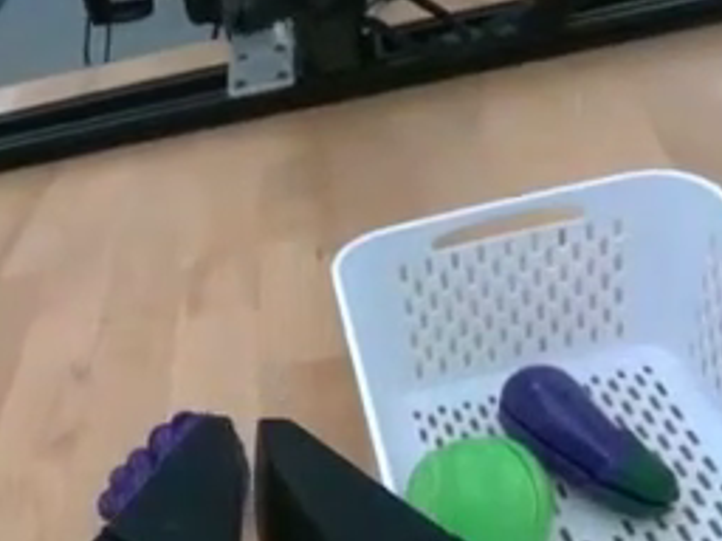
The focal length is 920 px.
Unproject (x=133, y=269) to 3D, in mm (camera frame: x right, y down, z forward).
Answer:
(-138, -1, 541)

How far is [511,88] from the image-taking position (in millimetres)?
636

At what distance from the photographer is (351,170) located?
59.0 cm

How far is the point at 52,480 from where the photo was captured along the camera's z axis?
0.410m

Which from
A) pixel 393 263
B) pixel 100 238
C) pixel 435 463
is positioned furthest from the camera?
pixel 100 238

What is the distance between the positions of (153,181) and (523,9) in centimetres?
27.8

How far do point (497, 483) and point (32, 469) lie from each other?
0.224 m

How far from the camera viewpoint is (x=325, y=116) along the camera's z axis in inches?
25.74

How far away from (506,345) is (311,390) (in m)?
0.090

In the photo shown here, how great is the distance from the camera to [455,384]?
1.383 ft

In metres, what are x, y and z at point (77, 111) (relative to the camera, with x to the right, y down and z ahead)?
(-0.223, -0.127, 0.699)

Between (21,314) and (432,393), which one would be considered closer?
(432,393)

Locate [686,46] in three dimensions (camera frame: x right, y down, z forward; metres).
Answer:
(0.201, -0.142, 0.642)

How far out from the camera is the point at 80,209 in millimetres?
607

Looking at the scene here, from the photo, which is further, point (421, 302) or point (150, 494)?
point (421, 302)

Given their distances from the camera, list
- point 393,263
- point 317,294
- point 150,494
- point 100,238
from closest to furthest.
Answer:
point 150,494
point 393,263
point 317,294
point 100,238

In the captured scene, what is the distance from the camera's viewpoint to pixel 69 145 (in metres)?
0.668

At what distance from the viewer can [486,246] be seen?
39.5cm

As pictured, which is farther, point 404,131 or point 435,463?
point 404,131

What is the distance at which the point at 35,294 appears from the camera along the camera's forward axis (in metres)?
0.534

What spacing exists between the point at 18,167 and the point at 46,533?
1.219 ft

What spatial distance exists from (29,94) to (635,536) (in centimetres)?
60.5

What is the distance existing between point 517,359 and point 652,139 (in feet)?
0.666
